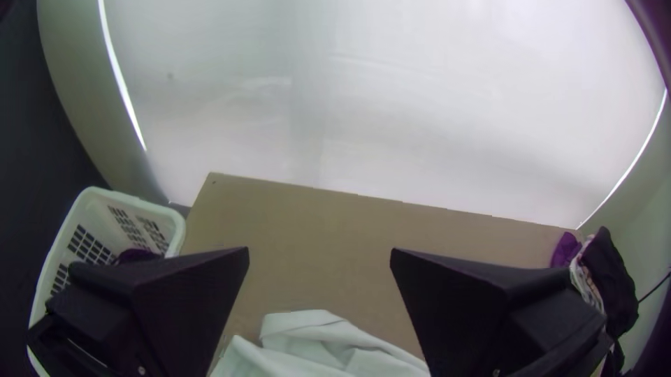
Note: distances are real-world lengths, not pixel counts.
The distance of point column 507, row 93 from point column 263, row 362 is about 64.3 cm.
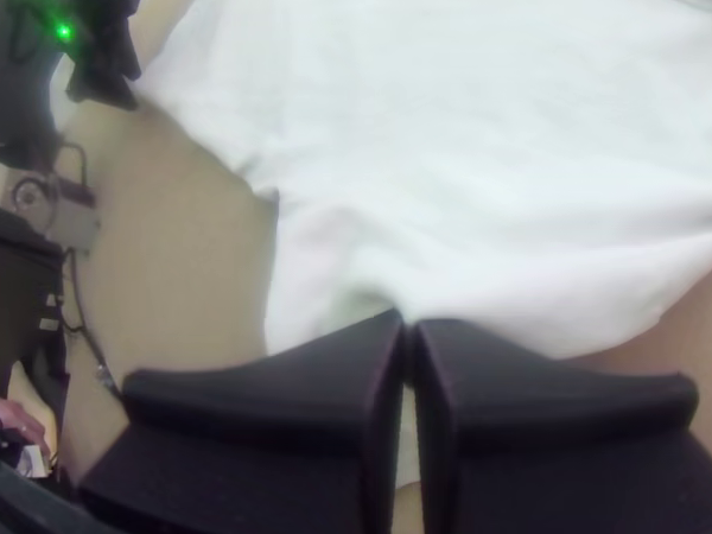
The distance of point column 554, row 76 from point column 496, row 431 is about 21.6 cm.
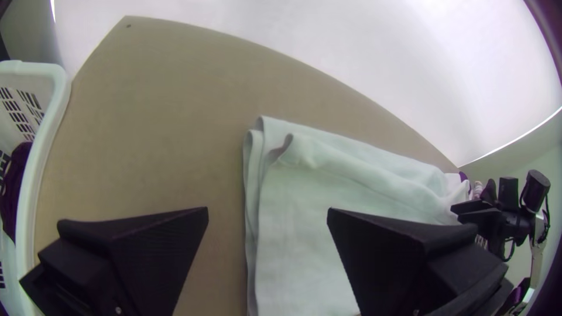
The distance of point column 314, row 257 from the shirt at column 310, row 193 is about 6.3 cm.
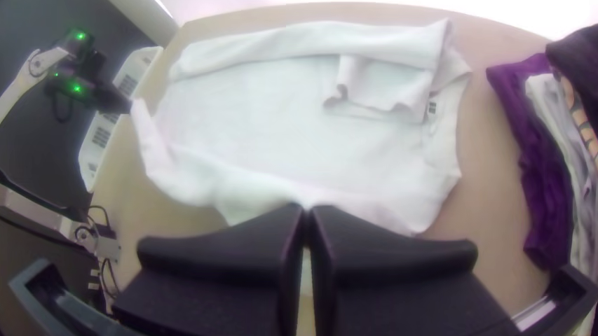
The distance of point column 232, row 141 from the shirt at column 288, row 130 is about 9.5 cm.
